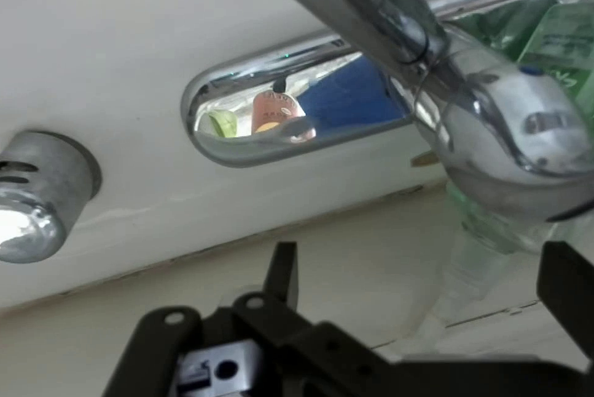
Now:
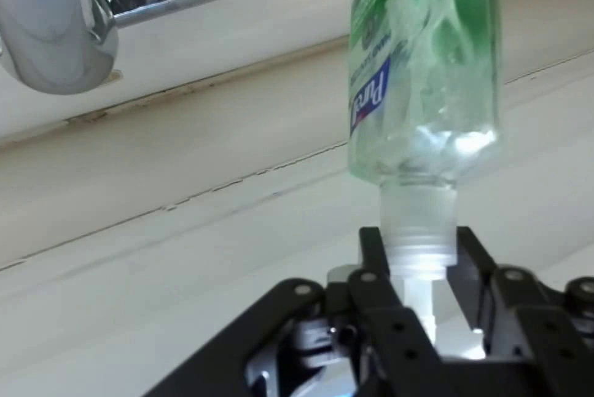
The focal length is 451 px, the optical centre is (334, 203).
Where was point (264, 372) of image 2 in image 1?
on the gripper
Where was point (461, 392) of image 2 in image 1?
on the gripper
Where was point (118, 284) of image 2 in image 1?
out of view
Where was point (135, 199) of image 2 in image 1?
[474, 296]
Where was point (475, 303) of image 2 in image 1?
on the gripper
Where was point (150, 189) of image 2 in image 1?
[490, 286]
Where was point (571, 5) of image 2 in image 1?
out of view
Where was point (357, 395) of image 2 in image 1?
on the gripper
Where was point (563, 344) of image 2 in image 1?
on the gripper
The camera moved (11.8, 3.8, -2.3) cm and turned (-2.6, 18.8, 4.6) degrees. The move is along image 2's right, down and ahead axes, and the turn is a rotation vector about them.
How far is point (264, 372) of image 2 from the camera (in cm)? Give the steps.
Same point in image 1: it moves with the camera, so can't triangulate
Depth ≈ 9.7 cm
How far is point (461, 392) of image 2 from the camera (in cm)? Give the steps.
Same point in image 1: it moves with the camera, so can't triangulate
Depth ≈ 8.6 cm
